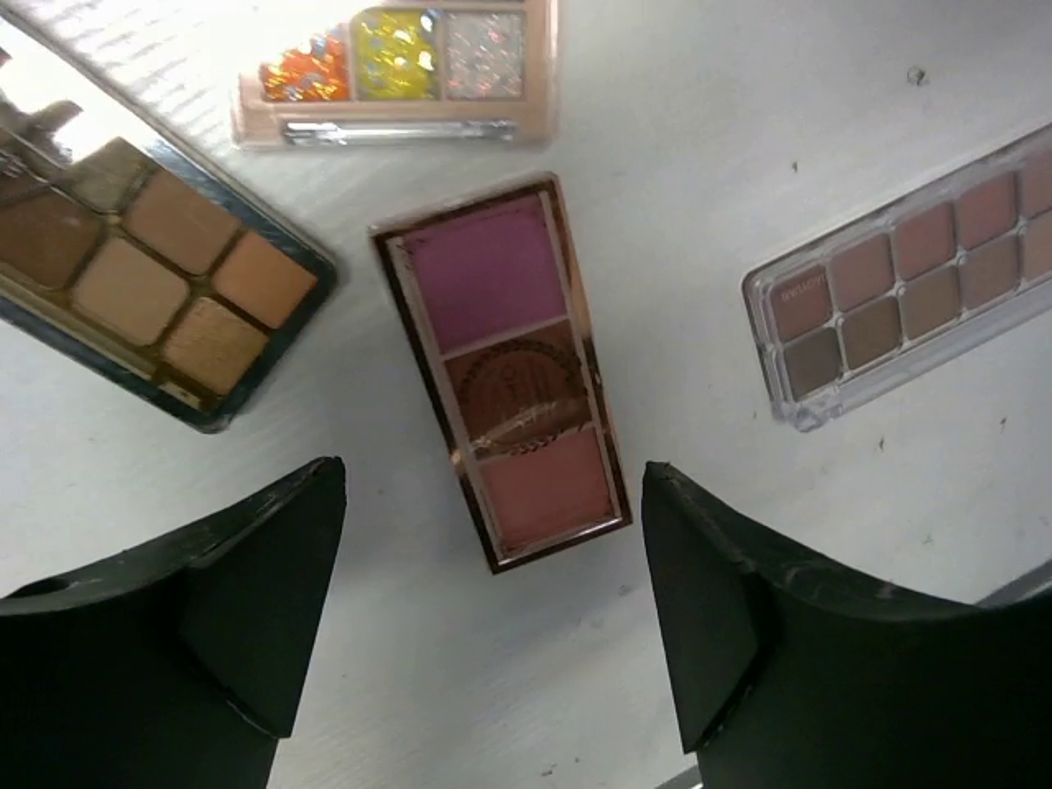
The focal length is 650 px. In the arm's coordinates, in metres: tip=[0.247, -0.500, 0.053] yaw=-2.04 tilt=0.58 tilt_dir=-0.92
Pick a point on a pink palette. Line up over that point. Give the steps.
Pink palette: at (502, 370)
Spot straight below the gripper: (466, 427)
Offset right in the image ≈ 0.010 m
Offset up in the image ≈ 0.015 m
Image right, in the arm's axes = (cos(yaw), sin(yaw)) = (cos(-2.04), sin(-2.04)) = (-0.452, -0.892)
Image up, in the arm's axes = (-sin(yaw), cos(yaw)) = (0.892, -0.452)
Move = offset right · image right + offset up · image up = 0.010 · (-0.452, -0.892) + 0.015 · (0.892, -0.452) = (0.009, -0.016) m
Target = tip + move = (0.247, -0.500) + (0.009, -0.016) = (0.256, -0.516) m
Length of the move = √(0.009² + (-0.016)²) = 0.018 m
Lined up before moving (within 0.02 m)? 0.018 < 0.02, so yes
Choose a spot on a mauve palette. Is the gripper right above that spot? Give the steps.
Mauve palette: at (913, 272)
Spot straight below the gripper: (466, 427)
Offset right in the image ≈ 0.133 m
Offset up in the image ≈ 0.037 m
Image right, in the arm's axes = (cos(yaw), sin(yaw)) = (cos(-2.04), sin(-2.04)) = (-0.452, -0.892)
Image up, in the arm's axes = (-sin(yaw), cos(yaw)) = (0.892, -0.452)
Move = offset right · image right + offset up · image up = 0.133 · (-0.452, -0.892) + 0.037 · (0.892, -0.452) = (-0.027, -0.135) m
Target = tip + move = (0.247, -0.500) + (-0.027, -0.135) = (0.220, -0.635) m
Length of the move = √((-0.027)² + (-0.135)²) = 0.138 m
Lined up (within 0.02 m)? 0.138 ≥ 0.02, so no
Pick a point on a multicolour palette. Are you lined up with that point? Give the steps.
Multicolour palette: at (396, 68)
Spot straight below the gripper: (466, 427)
Offset right in the image ≈ -0.013 m
Offset up in the image ≈ 0.086 m
Image right, in the arm's axes = (cos(yaw), sin(yaw)) = (cos(-2.04), sin(-2.04)) = (-0.452, -0.892)
Image up, in the arm's axes = (-sin(yaw), cos(yaw)) = (0.892, -0.452)
Move = offset right · image right + offset up · image up = -0.013 · (-0.452, -0.892) + 0.086 · (0.892, -0.452) = (0.083, -0.027) m
Target = tip + move = (0.247, -0.500) + (0.083, -0.027) = (0.330, -0.527) m
Length of the move = √(0.083² + (-0.027)²) = 0.087 m
Lined up (within 0.02 m)? 0.087 ≥ 0.02, so no
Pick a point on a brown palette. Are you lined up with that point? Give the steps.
Brown palette: at (140, 272)
Spot straight below the gripper: (466, 427)
Offset right in the image ≈ -0.071 m
Offset up in the image ≈ 0.046 m
Image right, in the arm's axes = (cos(yaw), sin(yaw)) = (cos(-2.04), sin(-2.04)) = (-0.452, -0.892)
Image up, in the arm's axes = (-sin(yaw), cos(yaw)) = (0.892, -0.452)
Move = offset right · image right + offset up · image up = -0.071 · (-0.452, -0.892) + 0.046 · (0.892, -0.452) = (0.073, 0.043) m
Target = tip + move = (0.247, -0.500) + (0.073, 0.043) = (0.320, -0.457) m
Length of the move = √(0.073² + 0.043²) = 0.085 m
Lined up (within 0.02 m)? 0.085 ≥ 0.02, so no
